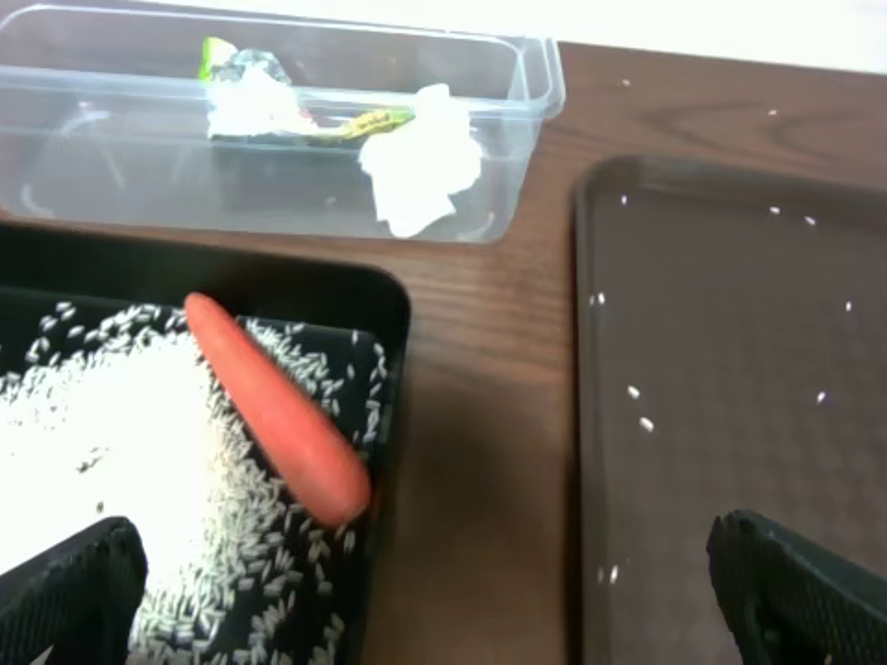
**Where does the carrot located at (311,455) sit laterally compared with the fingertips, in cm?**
left: 4.7 centimeters

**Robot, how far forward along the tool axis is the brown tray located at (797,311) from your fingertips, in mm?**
241 millimeters

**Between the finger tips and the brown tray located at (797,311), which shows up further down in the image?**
the finger tips

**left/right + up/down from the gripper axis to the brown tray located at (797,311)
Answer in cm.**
right: 21.0 centimeters, then down: 6.6 centimeters

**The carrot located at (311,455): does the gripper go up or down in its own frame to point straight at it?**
down

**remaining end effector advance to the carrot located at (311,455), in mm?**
123 millimeters

